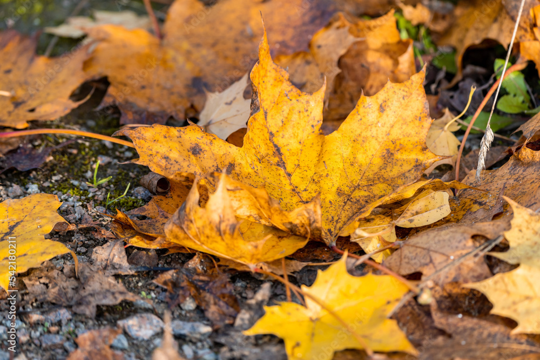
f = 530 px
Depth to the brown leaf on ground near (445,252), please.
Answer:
21.7 centimetres
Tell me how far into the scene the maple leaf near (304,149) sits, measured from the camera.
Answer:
24.8 centimetres
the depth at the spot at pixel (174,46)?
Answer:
35.7 centimetres
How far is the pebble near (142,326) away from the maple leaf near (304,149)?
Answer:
10.5 centimetres
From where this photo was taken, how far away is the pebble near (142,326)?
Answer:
22.0 centimetres
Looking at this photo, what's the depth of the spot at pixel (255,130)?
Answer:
24.3 centimetres
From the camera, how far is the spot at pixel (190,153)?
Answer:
24.5 centimetres
